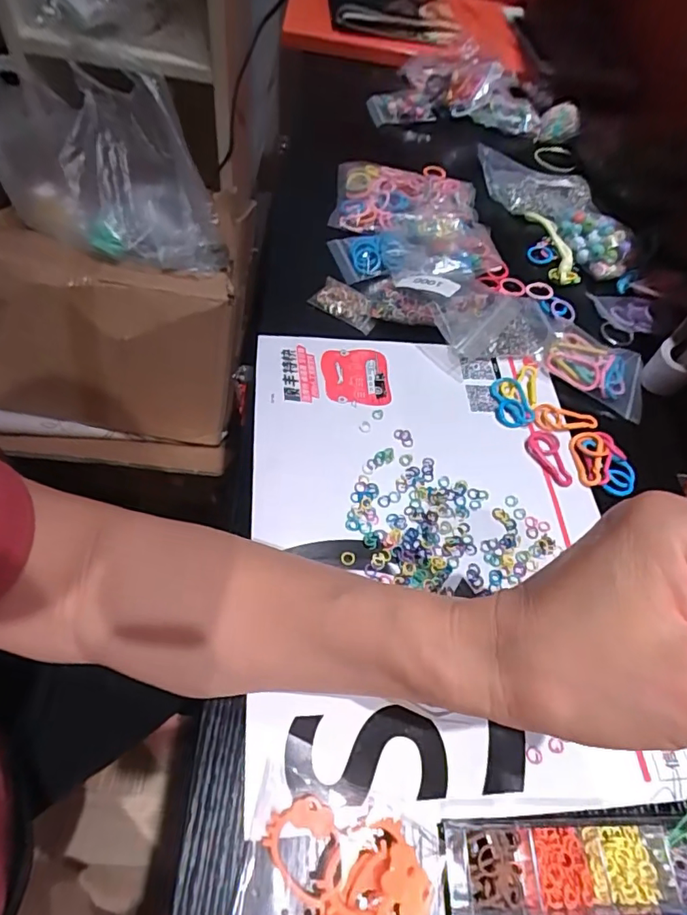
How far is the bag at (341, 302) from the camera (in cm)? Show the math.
Endpoints: (315, 293), (374, 325)
True size ≈ 5.8 cm
Apparent size = sqrt((374 - 315)^2 + (325 - 293)^2) = 67 px
Focal length ≈ 520 px
Distance = focal length * true size / apparent size = 520 * 5.8 / 67 = 45.0 cm
